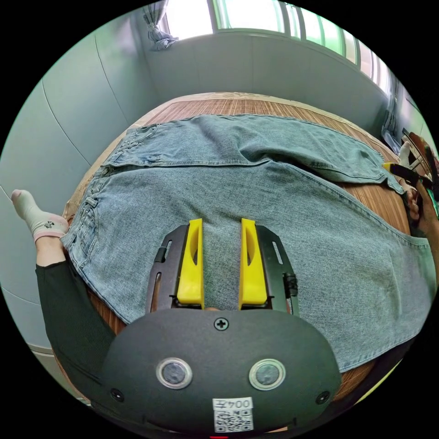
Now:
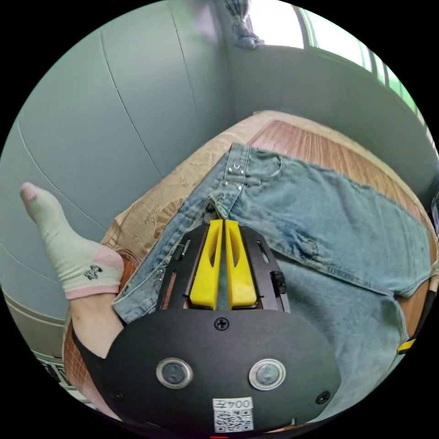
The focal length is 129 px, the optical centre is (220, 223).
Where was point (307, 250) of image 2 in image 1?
[153, 159]
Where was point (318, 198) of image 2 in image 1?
[179, 134]
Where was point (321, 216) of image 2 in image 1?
[176, 142]
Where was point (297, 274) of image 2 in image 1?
[143, 172]
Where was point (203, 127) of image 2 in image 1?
hidden
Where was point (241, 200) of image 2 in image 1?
[122, 156]
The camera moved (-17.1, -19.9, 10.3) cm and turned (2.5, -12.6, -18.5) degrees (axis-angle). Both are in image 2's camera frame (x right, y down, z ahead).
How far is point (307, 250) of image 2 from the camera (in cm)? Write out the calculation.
Same point in image 1: (153, 159)
Lens distortion: too large to triangulate
Depth by eye ≈ 16.4 cm
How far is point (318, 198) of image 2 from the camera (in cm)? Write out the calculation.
Same point in image 1: (179, 134)
Lens distortion: too large to triangulate
Depth by eye ≈ 22.1 cm
